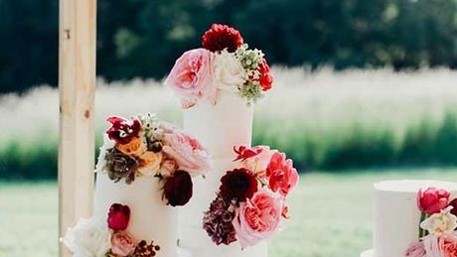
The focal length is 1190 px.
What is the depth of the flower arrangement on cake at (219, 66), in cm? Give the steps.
Edges: (166, 79), (273, 79)
Actual span ≈ 19.5 cm
Span in the image = 273 − 166 = 107 px
Depth = focal length × actual span / span in the image = 1190 × 19.5 / 107 = 216.9 cm
